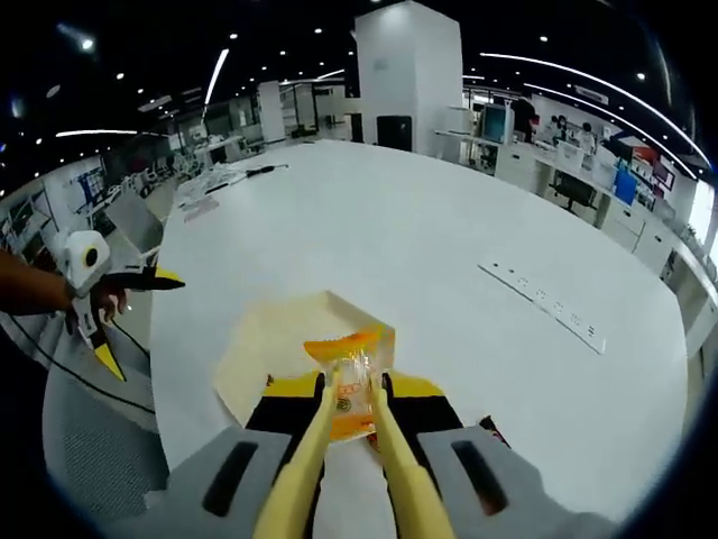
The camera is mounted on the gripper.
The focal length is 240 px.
[request] Is the distance from the camera to the spot at pixel (212, 265) smaller than the distance from the camera to the spot at pixel (186, 371)?
[reply] no
[request] is the spot at pixel (480, 88) nearer to camera compared to the spot at pixel (521, 297)
[reply] no
[request] Depth order question: does the spot at pixel (435, 133) come after the spot at pixel (435, 167) going away from the camera?
[reply] yes
